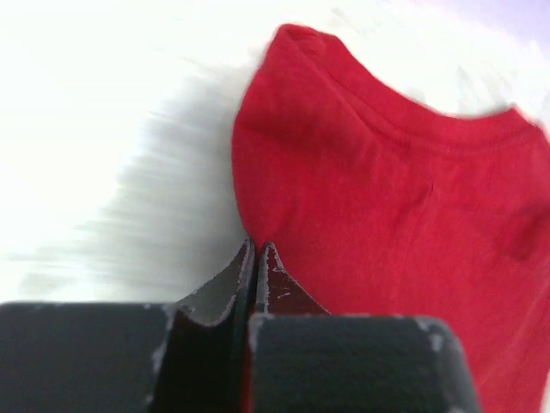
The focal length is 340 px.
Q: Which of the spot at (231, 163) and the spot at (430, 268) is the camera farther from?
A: the spot at (430, 268)
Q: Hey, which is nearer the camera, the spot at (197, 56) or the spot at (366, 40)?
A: the spot at (197, 56)
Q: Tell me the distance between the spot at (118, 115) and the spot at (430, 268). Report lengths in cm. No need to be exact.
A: 18 cm
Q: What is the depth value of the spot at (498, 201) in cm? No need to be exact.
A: 21 cm
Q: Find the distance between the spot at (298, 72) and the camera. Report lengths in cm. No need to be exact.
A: 15 cm
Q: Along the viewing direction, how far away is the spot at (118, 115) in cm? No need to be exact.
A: 13 cm
